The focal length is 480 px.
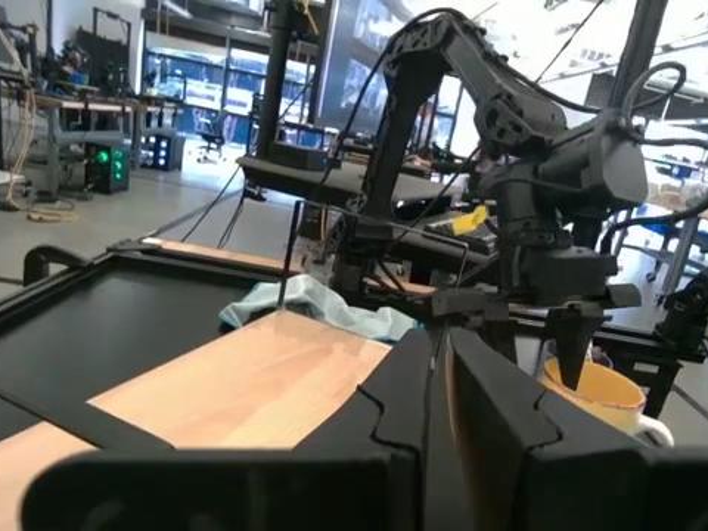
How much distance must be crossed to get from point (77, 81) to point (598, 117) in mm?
4906

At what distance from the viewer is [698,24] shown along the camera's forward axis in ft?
13.18

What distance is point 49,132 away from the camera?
390.2 cm

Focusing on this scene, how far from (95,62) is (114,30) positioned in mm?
479

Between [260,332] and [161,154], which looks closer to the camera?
[260,332]

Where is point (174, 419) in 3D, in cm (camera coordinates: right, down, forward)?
(-13.1, 11.3, 36.0)

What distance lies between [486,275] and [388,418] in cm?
81.5

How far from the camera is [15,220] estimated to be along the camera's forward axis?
3422mm

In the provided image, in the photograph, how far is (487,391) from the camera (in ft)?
0.24

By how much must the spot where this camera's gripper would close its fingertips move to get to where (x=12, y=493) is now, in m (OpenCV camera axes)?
(-0.208, 0.106, 0.170)

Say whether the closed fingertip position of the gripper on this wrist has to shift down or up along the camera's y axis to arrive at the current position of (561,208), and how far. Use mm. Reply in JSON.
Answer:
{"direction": "up", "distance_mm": 69}

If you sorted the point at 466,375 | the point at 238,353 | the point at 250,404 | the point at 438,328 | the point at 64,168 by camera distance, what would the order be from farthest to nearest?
1. the point at 64,168
2. the point at 438,328
3. the point at 238,353
4. the point at 250,404
5. the point at 466,375

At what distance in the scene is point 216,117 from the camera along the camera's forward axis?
17.015 ft

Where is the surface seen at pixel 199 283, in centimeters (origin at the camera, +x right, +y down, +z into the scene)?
(-23.1, 2.8, 74.4)

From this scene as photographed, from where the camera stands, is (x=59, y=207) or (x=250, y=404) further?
(x=59, y=207)

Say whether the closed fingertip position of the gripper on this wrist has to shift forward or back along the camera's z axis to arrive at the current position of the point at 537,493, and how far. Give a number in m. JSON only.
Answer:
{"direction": "back", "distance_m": 0.053}

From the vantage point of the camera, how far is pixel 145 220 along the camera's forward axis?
12.882ft

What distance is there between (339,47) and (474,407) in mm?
1177

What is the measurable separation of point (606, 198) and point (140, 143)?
5.53 metres

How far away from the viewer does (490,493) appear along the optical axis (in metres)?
0.07

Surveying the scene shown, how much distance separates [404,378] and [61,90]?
488.7 cm

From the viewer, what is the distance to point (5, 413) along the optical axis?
0.41 m

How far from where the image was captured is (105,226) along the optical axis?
11.795 feet

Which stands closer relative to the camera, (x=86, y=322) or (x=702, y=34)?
(x=86, y=322)

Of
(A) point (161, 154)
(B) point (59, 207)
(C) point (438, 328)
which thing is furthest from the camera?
(A) point (161, 154)

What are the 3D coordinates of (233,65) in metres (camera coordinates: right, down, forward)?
(-1.233, -2.071, 5.072)

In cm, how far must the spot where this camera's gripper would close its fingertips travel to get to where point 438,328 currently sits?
63.2
